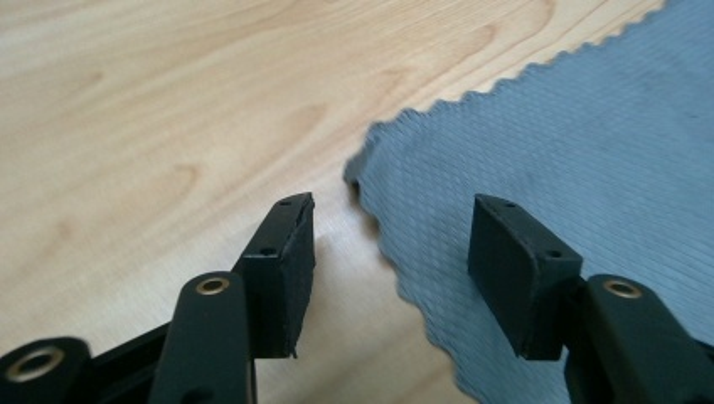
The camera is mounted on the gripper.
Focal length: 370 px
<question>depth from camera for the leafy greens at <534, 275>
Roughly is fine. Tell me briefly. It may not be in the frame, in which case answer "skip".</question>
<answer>skip</answer>
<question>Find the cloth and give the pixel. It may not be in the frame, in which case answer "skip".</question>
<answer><571, 143></answer>
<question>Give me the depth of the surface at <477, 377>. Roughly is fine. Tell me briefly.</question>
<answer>The depth of the surface at <477, 377> is 10 cm.</answer>
